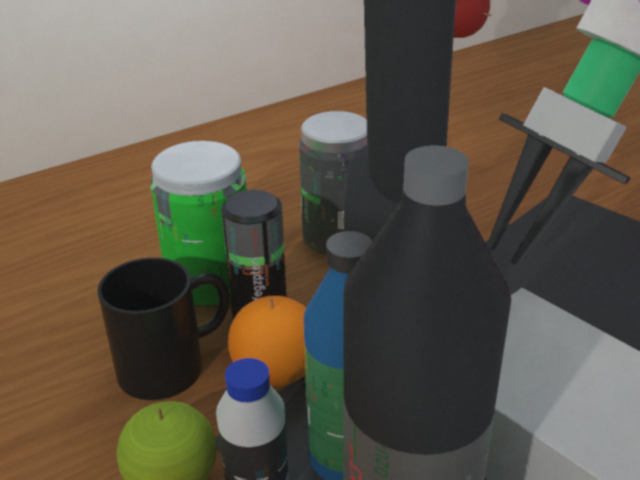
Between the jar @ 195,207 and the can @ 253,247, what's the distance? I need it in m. 0.072 meters
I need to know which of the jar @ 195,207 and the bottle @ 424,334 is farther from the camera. the jar
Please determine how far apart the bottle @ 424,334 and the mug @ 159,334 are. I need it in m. 0.315 meters
